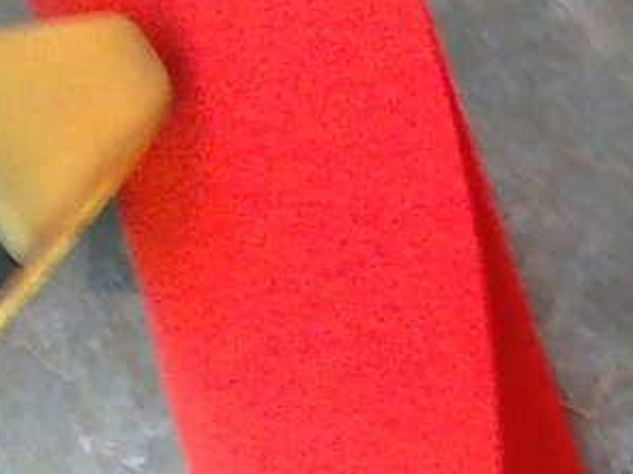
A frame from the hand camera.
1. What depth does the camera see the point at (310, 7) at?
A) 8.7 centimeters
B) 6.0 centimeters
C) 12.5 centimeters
C) 12.5 centimeters
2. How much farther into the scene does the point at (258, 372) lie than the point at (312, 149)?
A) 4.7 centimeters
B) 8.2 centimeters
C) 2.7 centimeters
C) 2.7 centimeters
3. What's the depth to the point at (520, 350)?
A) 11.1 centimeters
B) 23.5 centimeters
A) 11.1 centimeters
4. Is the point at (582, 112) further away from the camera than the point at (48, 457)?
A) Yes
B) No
B) No
